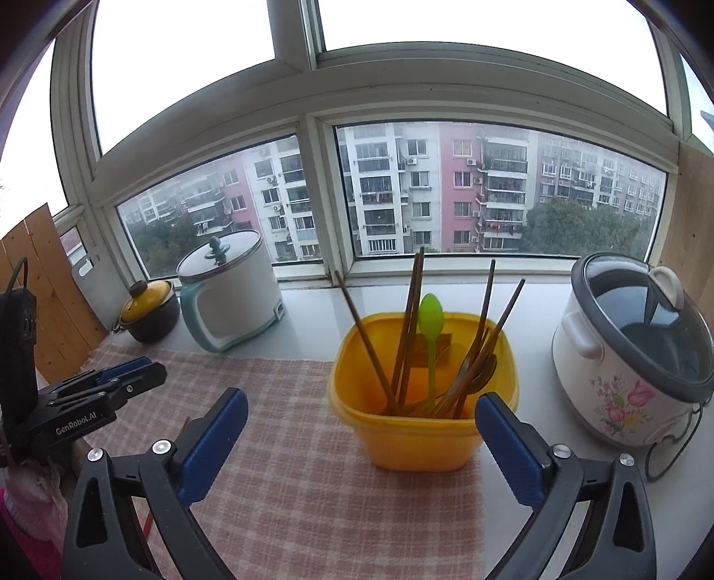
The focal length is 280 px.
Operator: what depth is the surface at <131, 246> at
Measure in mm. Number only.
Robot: 621
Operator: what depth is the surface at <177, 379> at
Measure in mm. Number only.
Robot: 400
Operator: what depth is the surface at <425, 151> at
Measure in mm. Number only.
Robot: 427
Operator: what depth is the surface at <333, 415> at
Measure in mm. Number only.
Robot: 330
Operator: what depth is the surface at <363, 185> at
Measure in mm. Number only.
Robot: 487
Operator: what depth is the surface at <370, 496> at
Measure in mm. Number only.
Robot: 242
